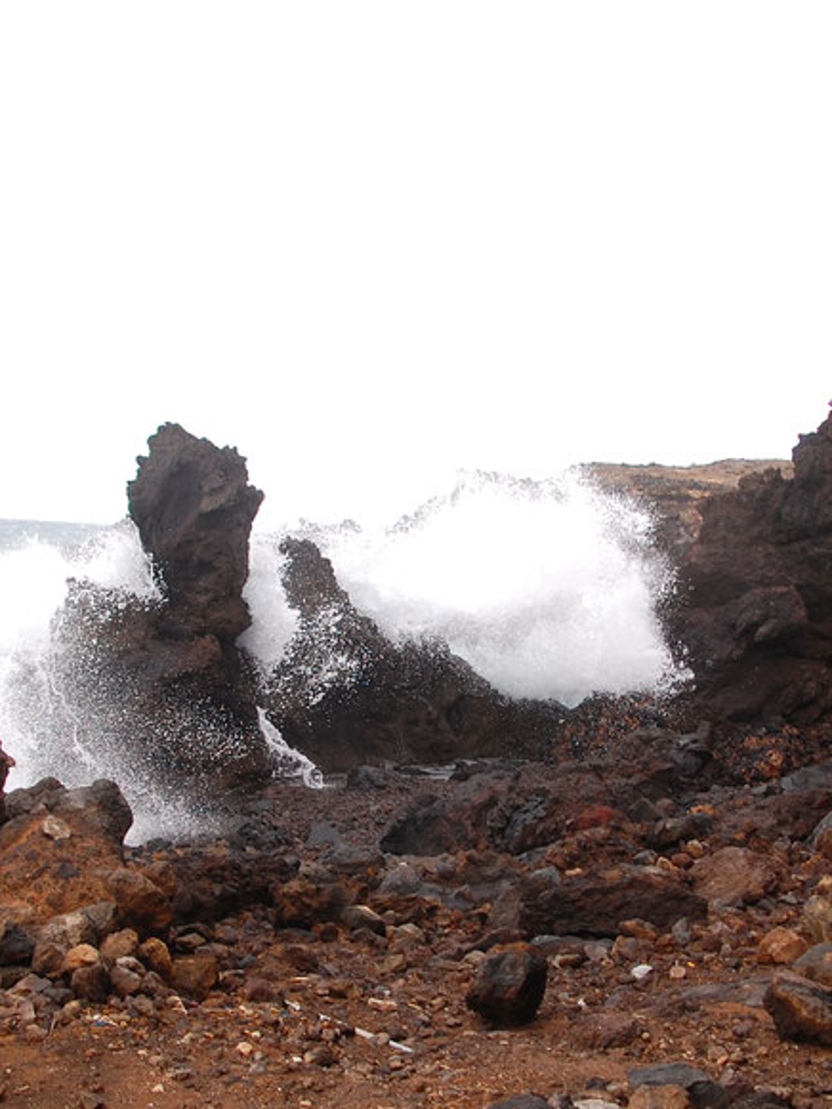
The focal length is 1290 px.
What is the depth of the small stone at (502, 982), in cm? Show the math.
Edge pixels: (466, 991), (544, 991)
Physical size ≈ 28.3 cm
Size in pixels = 544 - 466 = 78 px
Distance = focal length * physical size / size in pixels = 1290 * 28.3 / 78 = 468.0 cm
